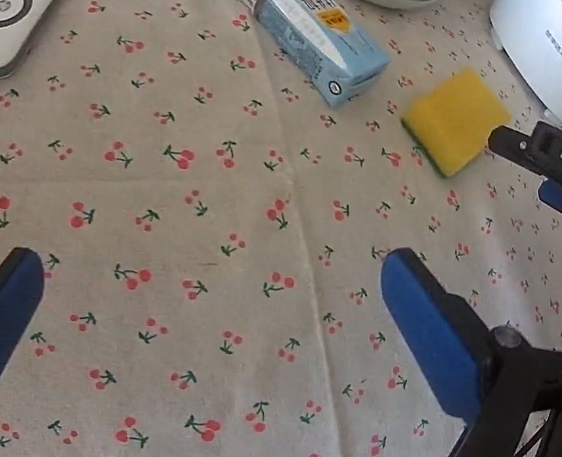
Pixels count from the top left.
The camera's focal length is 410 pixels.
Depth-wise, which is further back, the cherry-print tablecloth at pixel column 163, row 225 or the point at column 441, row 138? the point at column 441, row 138
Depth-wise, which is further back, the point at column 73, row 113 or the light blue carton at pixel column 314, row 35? the light blue carton at pixel column 314, row 35
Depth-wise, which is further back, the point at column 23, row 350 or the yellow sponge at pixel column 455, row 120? the yellow sponge at pixel column 455, row 120
